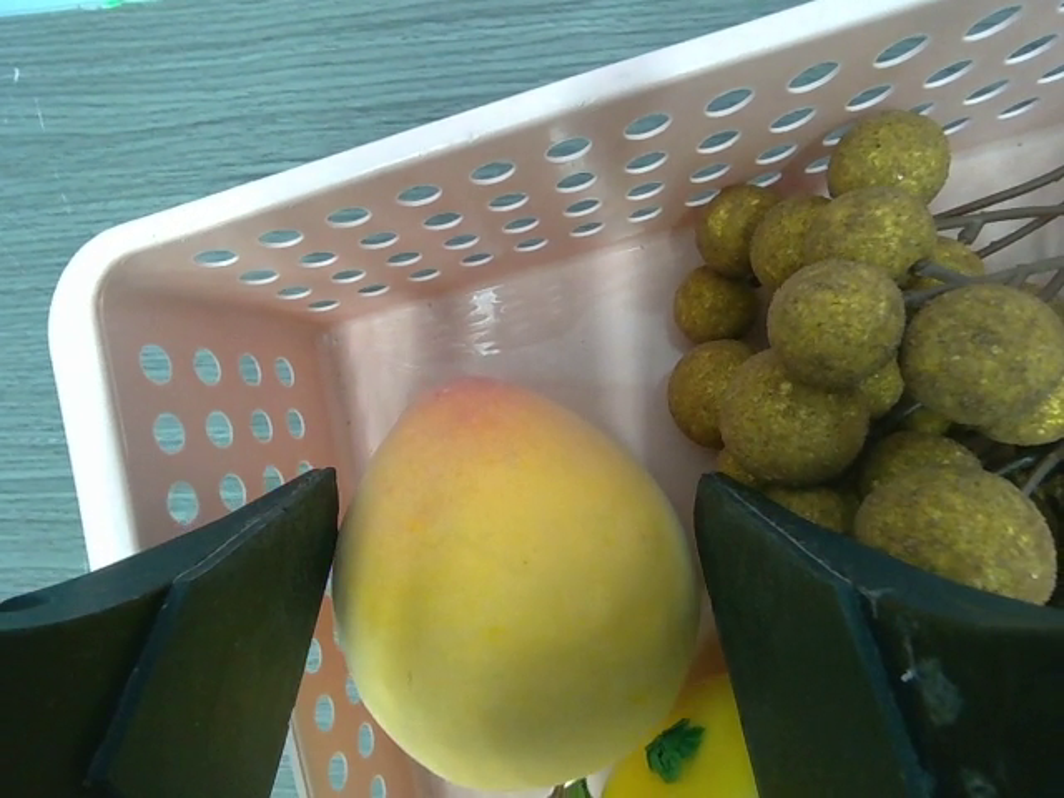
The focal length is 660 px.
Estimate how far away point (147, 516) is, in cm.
11.9
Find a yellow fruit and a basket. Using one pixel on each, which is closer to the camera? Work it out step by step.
Yellow fruit: at (519, 591), depth ≈ 10.9 cm
Basket: at (507, 240), depth ≈ 15.5 cm
Depths: 10.9 < 15.5
Answer: yellow fruit
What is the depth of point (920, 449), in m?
0.114
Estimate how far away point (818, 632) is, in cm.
8.8
